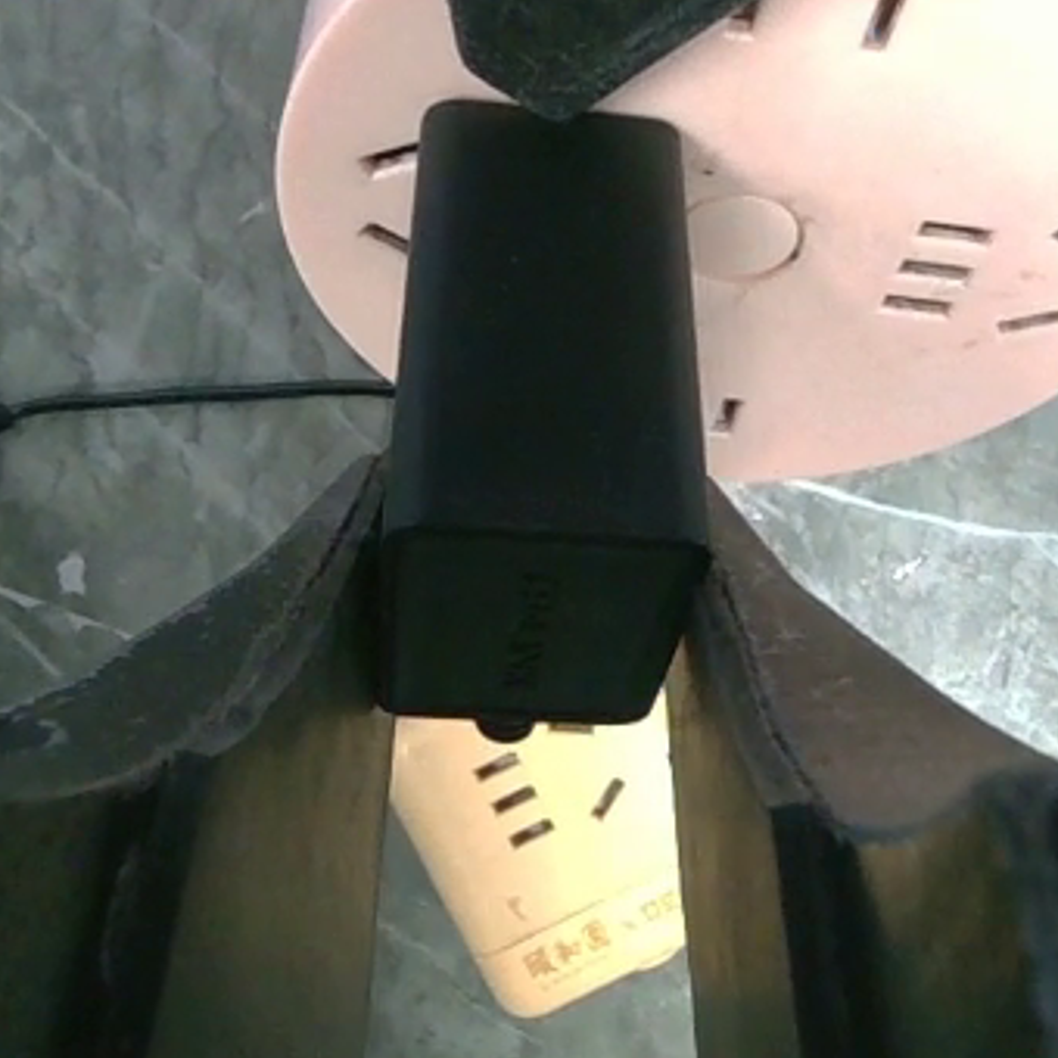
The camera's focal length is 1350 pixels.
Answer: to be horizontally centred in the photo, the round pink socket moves left.
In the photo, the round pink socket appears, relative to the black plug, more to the right.
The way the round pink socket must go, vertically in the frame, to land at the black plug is down.
